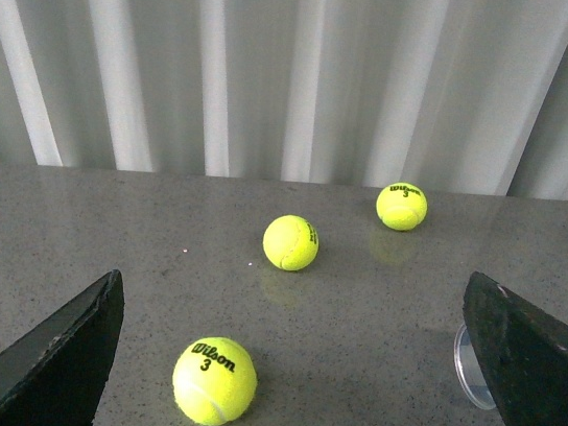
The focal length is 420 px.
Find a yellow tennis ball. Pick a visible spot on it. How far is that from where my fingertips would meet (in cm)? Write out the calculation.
Where the fingertips would meet: pixel (288, 289), depth ~ 10.2 cm
Yellow tennis ball: pixel (214, 380), depth ~ 32.4 cm
Forward = object depth - fingertip depth = 32.4 - 10.2 = 22.2 cm
Right of the fingertips ~ -3.8 cm
Down from the fingertips ~ 11.8 cm
Total distance = sqrt(forward**2 + right**2 + down**2) = sqrt(22.2**2 + (-3.8)**2 + 11.8**2) = 25.4 cm
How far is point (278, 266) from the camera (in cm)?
50.4
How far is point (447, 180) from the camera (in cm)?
72.1
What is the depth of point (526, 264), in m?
0.554
